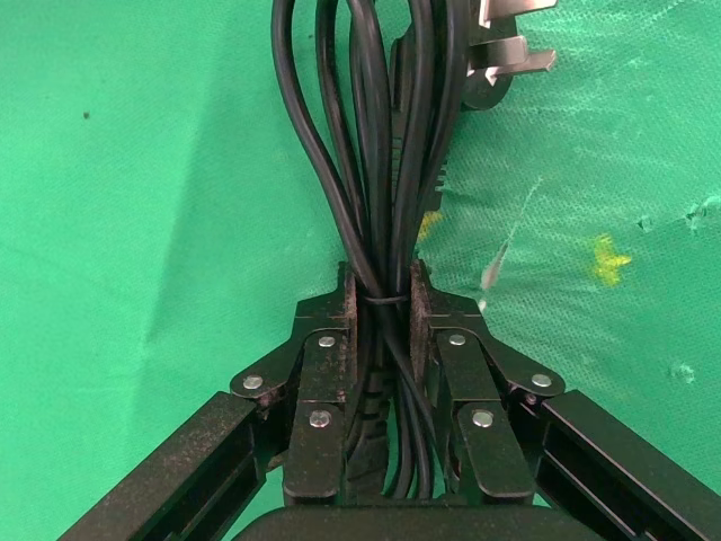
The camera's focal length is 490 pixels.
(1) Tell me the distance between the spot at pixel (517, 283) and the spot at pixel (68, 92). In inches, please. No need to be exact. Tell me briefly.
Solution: The distance from the spot at pixel (517, 283) to the spot at pixel (68, 92) is 7 inches.
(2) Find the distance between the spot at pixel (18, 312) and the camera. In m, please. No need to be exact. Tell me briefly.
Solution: From the lens, the spot at pixel (18, 312) is about 0.22 meters away.
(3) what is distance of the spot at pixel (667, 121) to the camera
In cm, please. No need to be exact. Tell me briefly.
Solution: The range from the camera to the spot at pixel (667, 121) is 15 centimeters.
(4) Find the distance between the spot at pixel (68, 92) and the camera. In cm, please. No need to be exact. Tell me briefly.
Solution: The spot at pixel (68, 92) appears at a camera distance of 19 centimeters.
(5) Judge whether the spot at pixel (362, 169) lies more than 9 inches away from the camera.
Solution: No
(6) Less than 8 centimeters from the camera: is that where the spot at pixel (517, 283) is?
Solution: No
